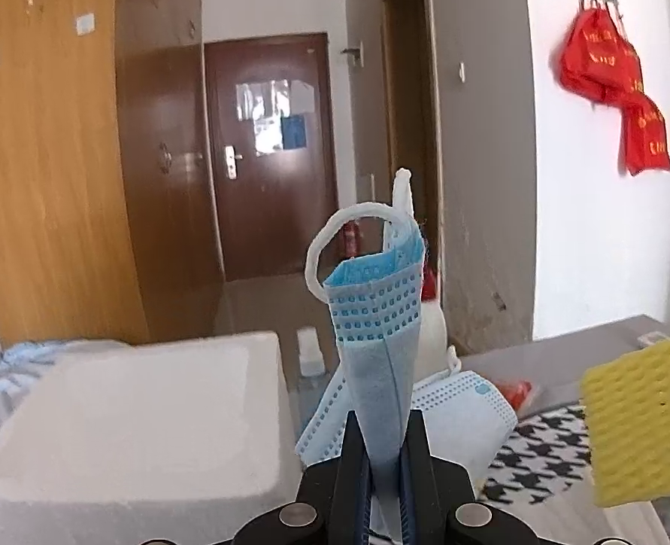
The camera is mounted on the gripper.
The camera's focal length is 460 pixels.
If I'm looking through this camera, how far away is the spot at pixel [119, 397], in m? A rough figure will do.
0.25 m.
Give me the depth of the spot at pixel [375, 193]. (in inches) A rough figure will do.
Roughly 130 in.
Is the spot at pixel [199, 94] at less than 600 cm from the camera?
Yes.
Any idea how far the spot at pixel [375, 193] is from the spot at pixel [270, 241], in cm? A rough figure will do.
Close to 106 cm.
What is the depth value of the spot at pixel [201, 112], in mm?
It's about 3355 mm away.
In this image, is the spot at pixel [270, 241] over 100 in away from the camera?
Yes.
